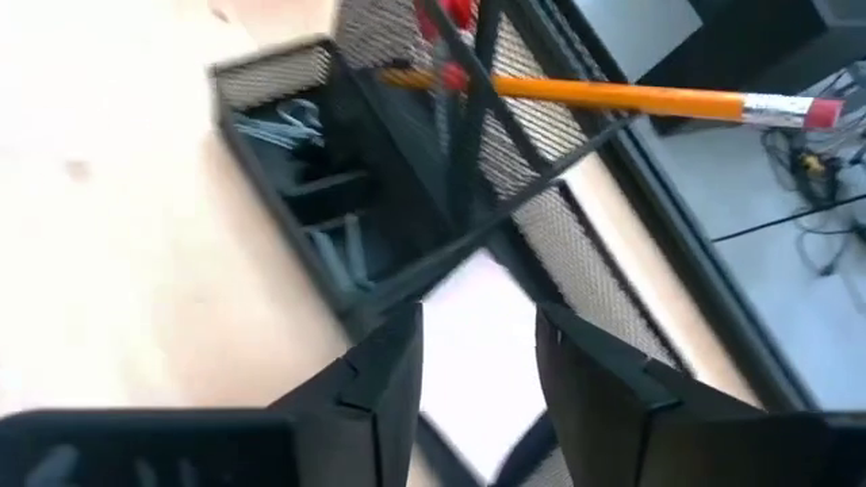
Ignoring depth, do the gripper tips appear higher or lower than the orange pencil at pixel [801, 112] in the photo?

Lower.

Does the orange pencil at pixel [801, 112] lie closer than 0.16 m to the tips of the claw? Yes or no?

Yes.

